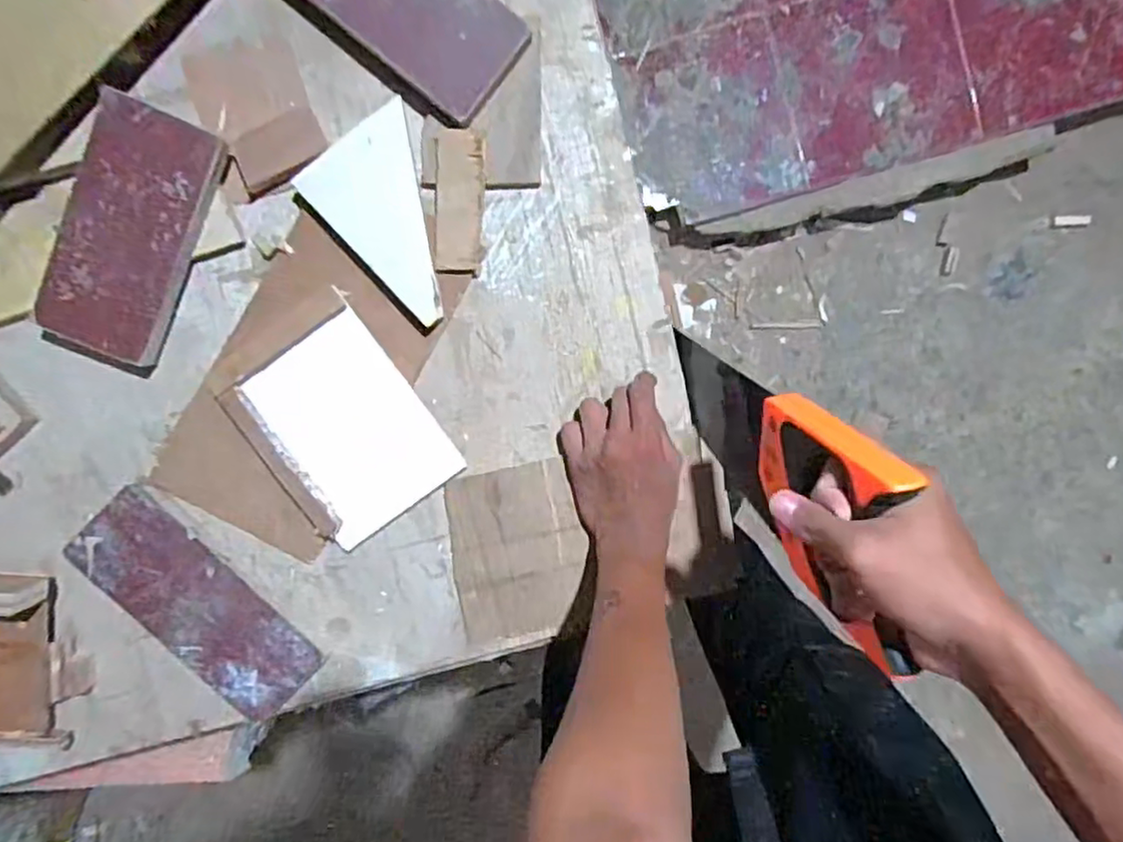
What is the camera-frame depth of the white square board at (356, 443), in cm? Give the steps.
Opposite edges: (282, 351), (403, 514)
Actual size across the view ≈ 17.2 cm
Apparent size = √((403 - 282)² + (514 - 351)²) = 203 px
Focal length ≈ 670 px
Depth = focal length · actual size / apparent size = 670 · 17.2 / 203 = 56.8 cm
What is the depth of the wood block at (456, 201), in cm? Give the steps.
Opposite edges: (461, 129), (458, 274)
Actual size across the view ≈ 11.9 cm
Apparent size = √((461 - 458)² + (274 - 129)²) = 145 px
Depth = focal length · actual size / apparent size = 670 · 11.9 / 145 = 55.0 cm
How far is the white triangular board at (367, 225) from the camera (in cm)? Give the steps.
Opposite edges: (383, 105), (427, 333)
Actual size across the view ≈ 18.5 cm
Apparent size = √((427 - 383)² + (333 - 105)²) = 232 px
Depth = focal length · actual size / apparent size = 670 · 18.5 / 232 = 53.4 cm
